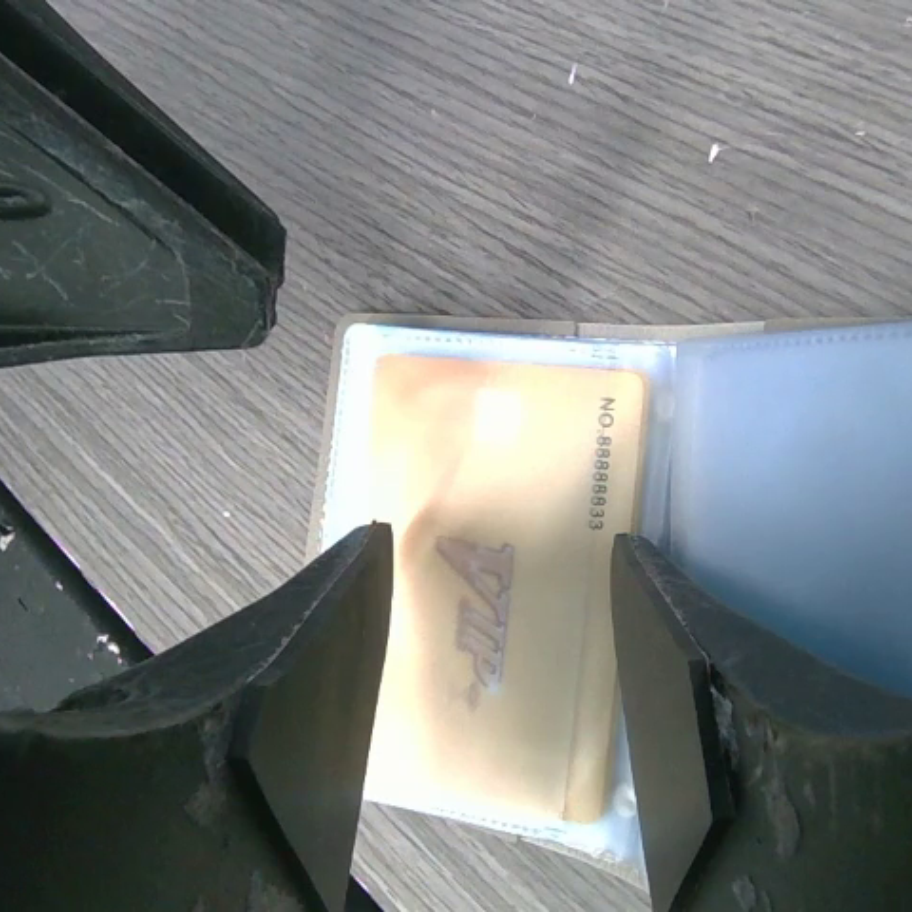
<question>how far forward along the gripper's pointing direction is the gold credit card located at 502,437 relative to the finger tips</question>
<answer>1.9 centimetres.</answer>
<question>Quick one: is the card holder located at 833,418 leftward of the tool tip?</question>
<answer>No.</answer>
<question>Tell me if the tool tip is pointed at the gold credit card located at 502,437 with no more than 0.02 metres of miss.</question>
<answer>Yes.</answer>
